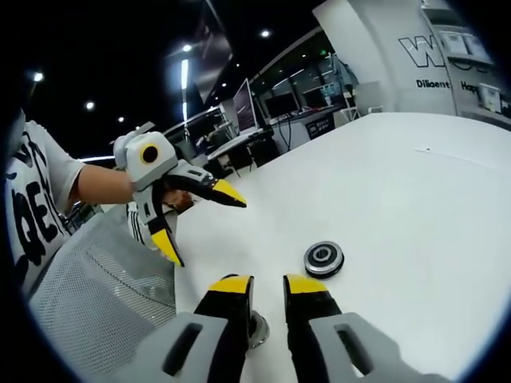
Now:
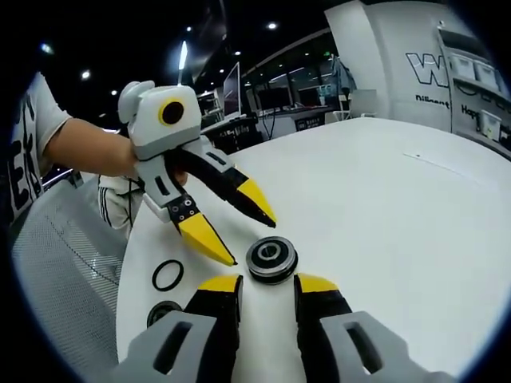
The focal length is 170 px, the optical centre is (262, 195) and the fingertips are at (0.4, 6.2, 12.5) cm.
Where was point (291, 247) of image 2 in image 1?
[338, 250]
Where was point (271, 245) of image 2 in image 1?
[323, 248]
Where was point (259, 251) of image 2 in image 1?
[314, 254]
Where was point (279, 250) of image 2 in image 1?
[330, 252]
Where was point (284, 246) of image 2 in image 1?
[333, 249]
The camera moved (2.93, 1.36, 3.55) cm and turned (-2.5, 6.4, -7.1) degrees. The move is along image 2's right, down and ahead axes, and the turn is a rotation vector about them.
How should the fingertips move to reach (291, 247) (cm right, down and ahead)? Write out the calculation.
In image 1: (338, 250)
Lens distortion: too large to triangulate
Depth ≈ 13.5 cm
Right of the camera ≈ 2.4 cm
Down from the camera ≈ 4.3 cm
Offset = (right, down, depth) − fingertips = (2.4, 4.3, 13.5) − (0.4, 6.2, 12.5) = (2.0, -1.9, 1.0) cm
If I closed now, would that point be between the fingertips? no
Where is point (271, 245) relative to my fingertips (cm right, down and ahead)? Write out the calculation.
In image 1: (323, 248)
Lens distortion: too large to triangulate
Depth ≈ 14.0 cm
Right of the camera = (x − centre x) × depth ÷ focal length = (271 − 262) × 14.0 ÷ 170 = 0.7 cm
Down from the camera = (y − centre y) × depth ÷ focal length = (245 − 195) × 14.0 ÷ 170 = 4.1 cm
Offset = (right, down, depth) − fingertips = (0.7, 4.1, 14.0) − (0.4, 6.2, 12.5) = (0.3, -2.1, 1.5) cm
If I closed now, would that point be between the fingertips? no
